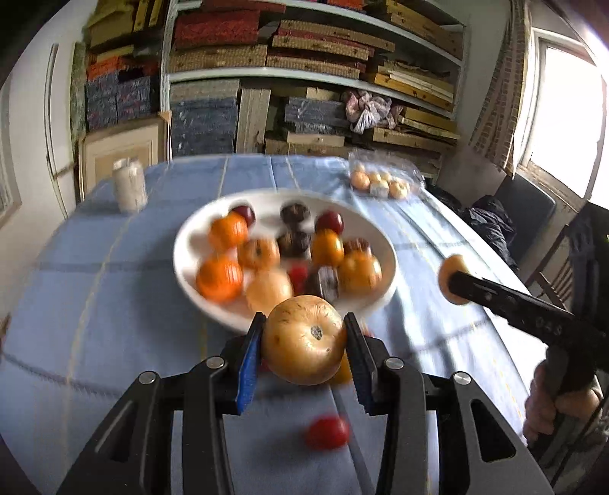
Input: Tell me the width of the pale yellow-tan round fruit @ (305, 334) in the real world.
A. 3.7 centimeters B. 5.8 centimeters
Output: A
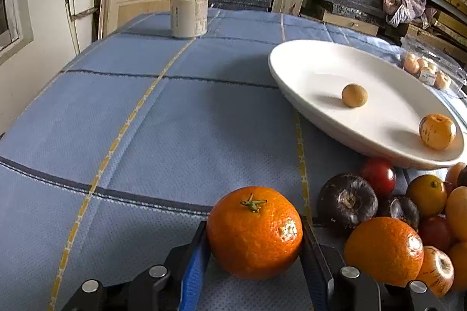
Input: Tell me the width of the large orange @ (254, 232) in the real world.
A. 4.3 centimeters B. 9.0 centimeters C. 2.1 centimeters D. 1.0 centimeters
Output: A
